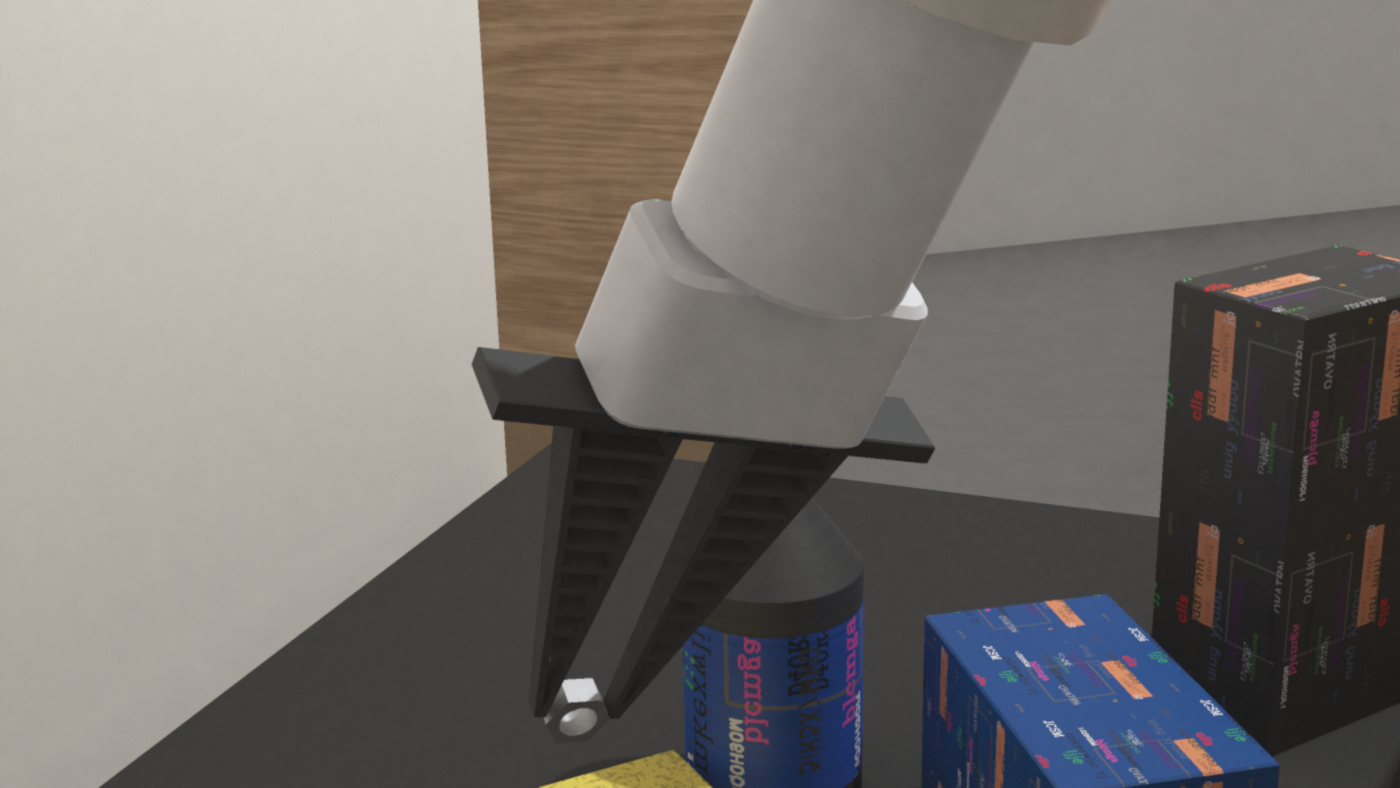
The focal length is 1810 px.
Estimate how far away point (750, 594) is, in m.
0.619
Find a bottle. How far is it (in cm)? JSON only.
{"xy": [782, 668], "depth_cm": 62.5}
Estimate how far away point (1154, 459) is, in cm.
264.6
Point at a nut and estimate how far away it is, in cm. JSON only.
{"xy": [584, 713], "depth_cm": 49.8}
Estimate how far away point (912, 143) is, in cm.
37.3
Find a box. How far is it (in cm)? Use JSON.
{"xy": [1284, 492], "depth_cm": 65.9}
